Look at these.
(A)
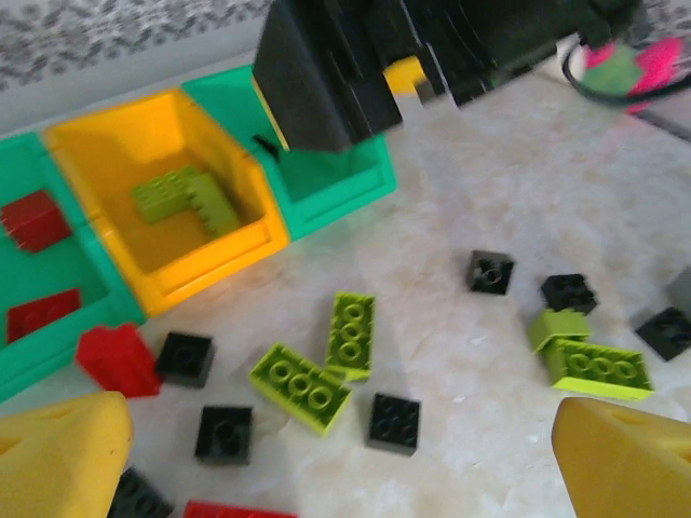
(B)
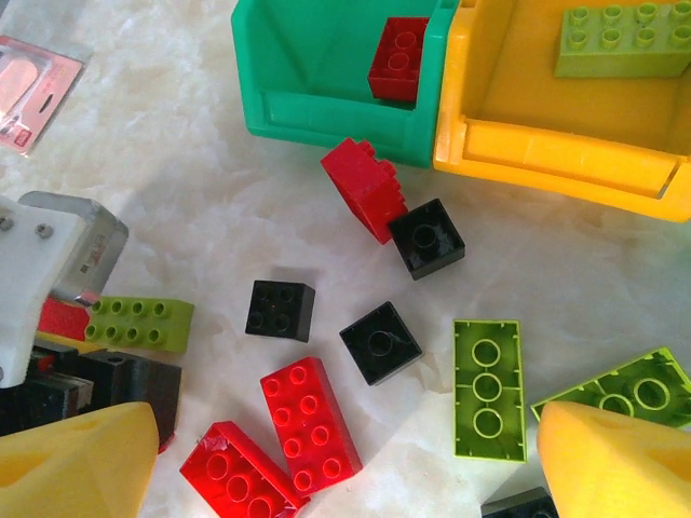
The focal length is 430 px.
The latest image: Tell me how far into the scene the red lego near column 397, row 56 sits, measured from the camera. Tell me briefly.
Around 25.9 cm.
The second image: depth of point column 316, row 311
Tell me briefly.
25.5 cm, roughly.
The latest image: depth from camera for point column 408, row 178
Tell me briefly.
Its depth is about 26.2 cm.
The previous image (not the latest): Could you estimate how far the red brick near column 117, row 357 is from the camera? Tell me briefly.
The camera is 24.3 cm from the red brick near column 117, row 357.
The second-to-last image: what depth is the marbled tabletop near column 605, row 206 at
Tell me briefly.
I'd estimate 44.4 cm.
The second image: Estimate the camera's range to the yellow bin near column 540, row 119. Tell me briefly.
24.5 cm from the camera.
